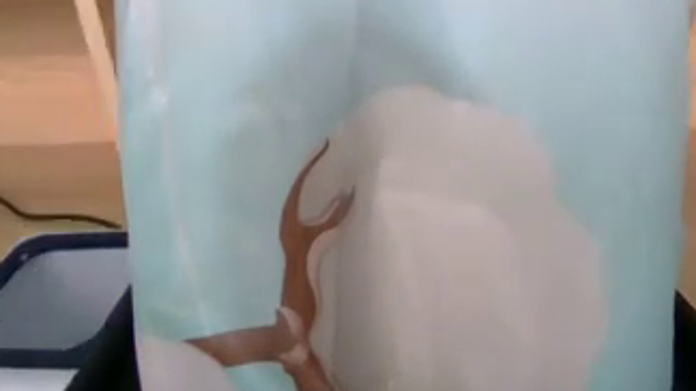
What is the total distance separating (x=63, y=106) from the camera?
71.0 cm

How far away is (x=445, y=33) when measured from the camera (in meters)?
0.07

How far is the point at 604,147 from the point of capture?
0.07m

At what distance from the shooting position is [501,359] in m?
0.07

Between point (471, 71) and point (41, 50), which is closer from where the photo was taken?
point (471, 71)

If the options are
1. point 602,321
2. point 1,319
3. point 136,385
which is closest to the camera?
point 602,321

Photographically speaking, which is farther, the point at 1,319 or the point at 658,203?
the point at 1,319

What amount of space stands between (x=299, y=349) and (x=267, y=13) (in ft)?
0.12

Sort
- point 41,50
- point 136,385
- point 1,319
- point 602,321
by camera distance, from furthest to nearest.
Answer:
point 41,50 → point 1,319 → point 136,385 → point 602,321

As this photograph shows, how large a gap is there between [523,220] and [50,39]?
2.274ft

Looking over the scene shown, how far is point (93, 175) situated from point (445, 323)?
2.003ft

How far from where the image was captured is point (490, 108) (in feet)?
0.24

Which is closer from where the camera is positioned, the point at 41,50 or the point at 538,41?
the point at 538,41

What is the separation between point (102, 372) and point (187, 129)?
0.04 metres

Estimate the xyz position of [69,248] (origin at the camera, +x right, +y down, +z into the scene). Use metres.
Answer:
(-0.133, 0.026, 0.334)

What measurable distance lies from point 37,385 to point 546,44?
0.24 meters

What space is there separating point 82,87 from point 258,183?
2.198ft

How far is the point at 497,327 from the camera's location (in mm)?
74

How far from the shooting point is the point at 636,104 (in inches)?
2.89

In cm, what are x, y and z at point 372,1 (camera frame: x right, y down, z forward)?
(0.3, -2.1, 7.8)

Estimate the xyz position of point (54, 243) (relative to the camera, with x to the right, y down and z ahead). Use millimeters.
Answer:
(-142, 24, 339)

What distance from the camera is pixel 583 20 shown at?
0.07 meters

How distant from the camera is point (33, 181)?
64.1cm
